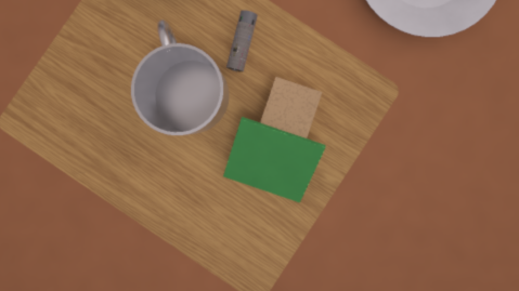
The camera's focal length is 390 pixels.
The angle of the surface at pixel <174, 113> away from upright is 90 degrees.
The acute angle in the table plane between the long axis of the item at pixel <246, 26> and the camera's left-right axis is 76 degrees.
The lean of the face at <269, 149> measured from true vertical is 58 degrees.
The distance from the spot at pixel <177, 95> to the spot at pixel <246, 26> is 12 cm.
